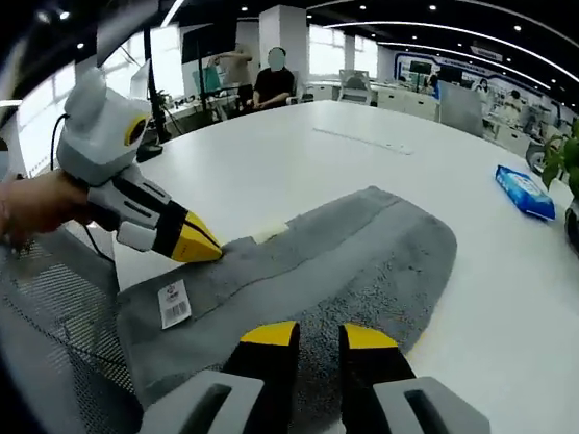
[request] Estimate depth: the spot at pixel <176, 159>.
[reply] 511 mm from the camera.
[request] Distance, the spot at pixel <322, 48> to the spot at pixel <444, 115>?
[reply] ~4638 mm
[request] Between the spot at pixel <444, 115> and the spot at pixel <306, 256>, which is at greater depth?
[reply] The spot at pixel <444, 115>, it's more distant.
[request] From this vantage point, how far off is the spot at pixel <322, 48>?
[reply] Maybe 4161 mm.
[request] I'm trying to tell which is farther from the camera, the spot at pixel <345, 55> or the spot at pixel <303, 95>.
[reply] The spot at pixel <345, 55> is the more distant one.
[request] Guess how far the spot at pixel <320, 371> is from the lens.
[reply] That's 109 mm.
